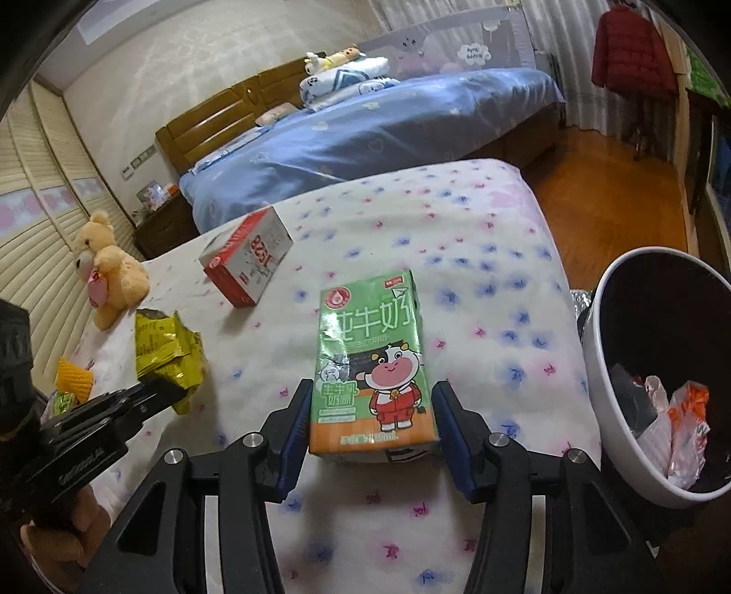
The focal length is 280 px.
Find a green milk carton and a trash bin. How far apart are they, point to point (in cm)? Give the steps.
Green milk carton: pixel (373, 361), depth ≈ 10.5 cm
Trash bin: pixel (608, 366), depth ≈ 11.0 cm
Difference in the image plane ≈ 12.9 cm
Depth difference = 11.0 − 10.5 = 0.5 cm
Distance = √(difference in the image plane² + depth difference²) = √(12.9² + 0.5²) = 12.9 cm
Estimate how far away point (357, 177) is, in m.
0.512
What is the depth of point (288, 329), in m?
0.173
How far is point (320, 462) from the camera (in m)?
0.114
